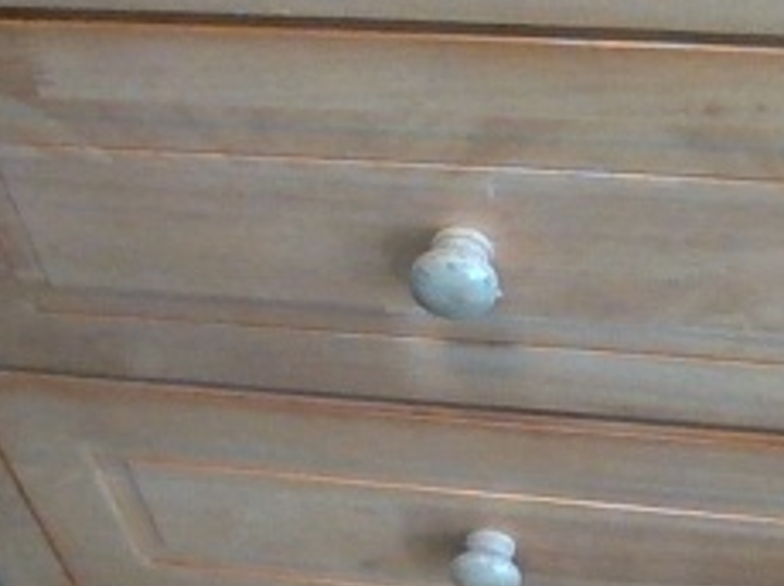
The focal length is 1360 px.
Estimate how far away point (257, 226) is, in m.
0.390
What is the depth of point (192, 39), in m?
0.341
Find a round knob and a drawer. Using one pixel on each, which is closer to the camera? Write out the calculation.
Round knob: at (455, 284), depth ~ 36.9 cm
Drawer: at (775, 550), depth ~ 47.3 cm
Compare the depths: 36.9 < 47.3
Closer to the camera: round knob
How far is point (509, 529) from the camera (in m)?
0.489
